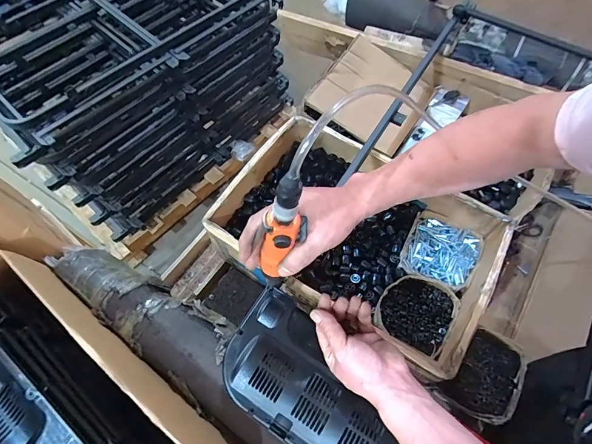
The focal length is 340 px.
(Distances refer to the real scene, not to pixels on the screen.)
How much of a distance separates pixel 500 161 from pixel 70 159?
3.979 feet

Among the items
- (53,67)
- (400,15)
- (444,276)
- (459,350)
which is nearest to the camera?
(459,350)

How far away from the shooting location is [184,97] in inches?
50.79

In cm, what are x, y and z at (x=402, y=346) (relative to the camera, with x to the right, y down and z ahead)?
(17.2, 20.2, 55.7)

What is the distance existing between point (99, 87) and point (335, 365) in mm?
1116

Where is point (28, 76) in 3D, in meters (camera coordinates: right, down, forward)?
(-1.056, -0.573, 1.357)

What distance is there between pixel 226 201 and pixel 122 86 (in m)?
0.744

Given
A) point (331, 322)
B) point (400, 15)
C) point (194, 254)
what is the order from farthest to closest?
1. point (400, 15)
2. point (194, 254)
3. point (331, 322)

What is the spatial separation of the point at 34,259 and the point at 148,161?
83.5 cm

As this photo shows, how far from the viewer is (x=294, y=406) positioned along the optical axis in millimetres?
466

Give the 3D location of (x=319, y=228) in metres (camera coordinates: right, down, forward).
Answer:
(0.027, 0.007, 0.390)

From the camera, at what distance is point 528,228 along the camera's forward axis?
89.8 cm

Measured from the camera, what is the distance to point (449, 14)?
3.079 ft

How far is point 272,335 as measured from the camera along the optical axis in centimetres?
51.1

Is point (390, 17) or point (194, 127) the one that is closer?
point (390, 17)

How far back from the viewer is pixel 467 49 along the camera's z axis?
3.051ft

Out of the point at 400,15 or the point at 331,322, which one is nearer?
the point at 331,322

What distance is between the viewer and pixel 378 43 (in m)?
0.929

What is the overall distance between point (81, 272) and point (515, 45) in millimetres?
1083

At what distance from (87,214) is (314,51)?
3.863 ft

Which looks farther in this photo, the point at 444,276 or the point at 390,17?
the point at 390,17

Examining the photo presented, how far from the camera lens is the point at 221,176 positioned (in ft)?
5.390

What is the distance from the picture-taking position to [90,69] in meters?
1.508
